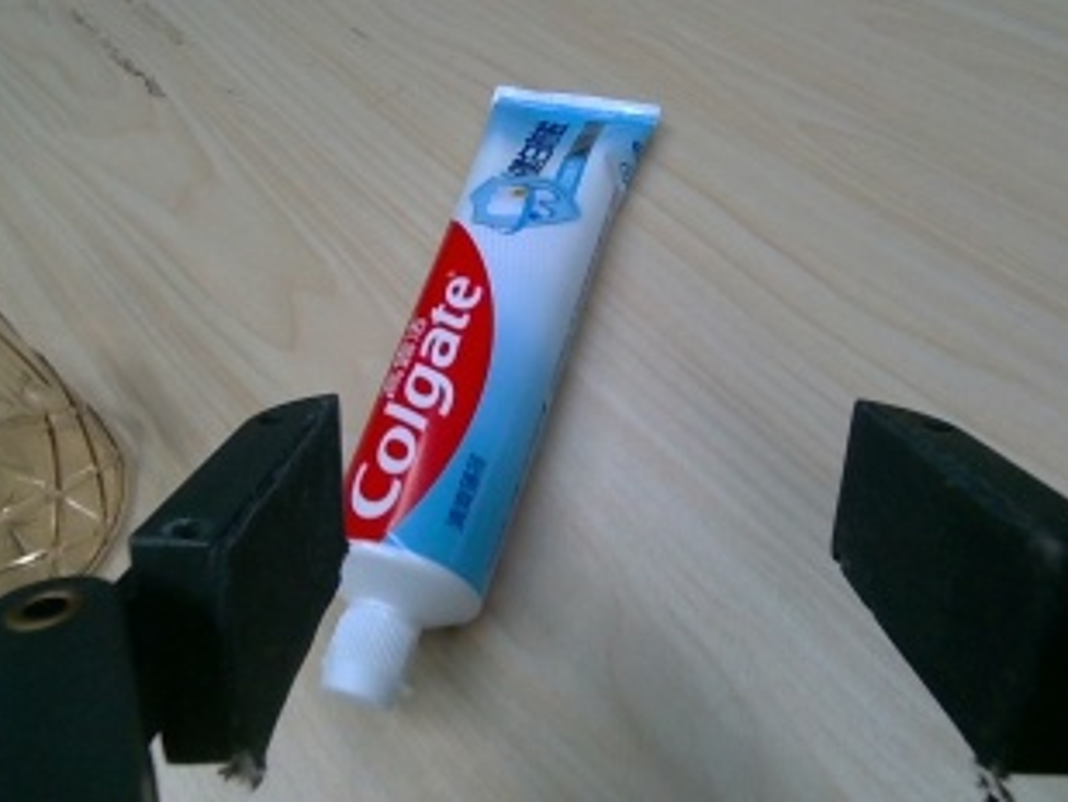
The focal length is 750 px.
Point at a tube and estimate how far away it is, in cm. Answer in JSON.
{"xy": [492, 368], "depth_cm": 17.7}
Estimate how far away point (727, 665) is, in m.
0.168
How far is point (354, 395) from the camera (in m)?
0.215
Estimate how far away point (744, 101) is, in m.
0.273
